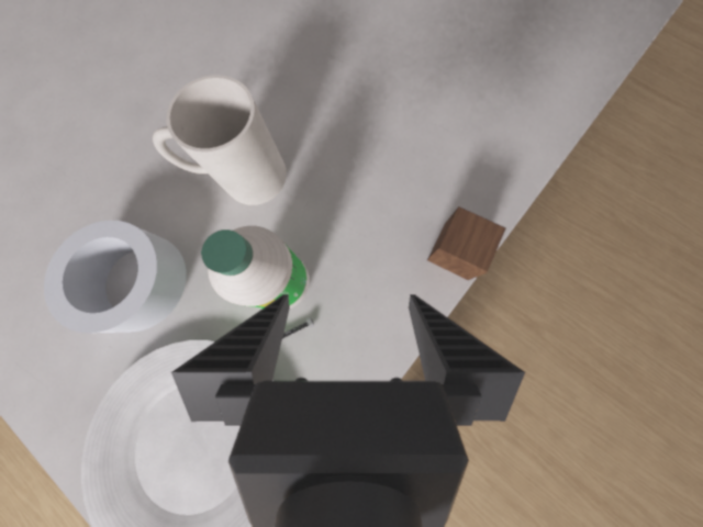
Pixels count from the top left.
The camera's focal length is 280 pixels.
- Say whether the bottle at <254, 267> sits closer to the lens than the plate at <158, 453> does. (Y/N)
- Y
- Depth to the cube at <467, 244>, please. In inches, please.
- Estimated at 10.6 in.
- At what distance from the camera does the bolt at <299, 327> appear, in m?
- 0.299 m, roughly.
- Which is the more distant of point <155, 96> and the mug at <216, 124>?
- point <155, 96>
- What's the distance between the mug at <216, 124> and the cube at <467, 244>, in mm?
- Looks like 286 mm.
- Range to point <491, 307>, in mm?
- Somewhere near 1061 mm.
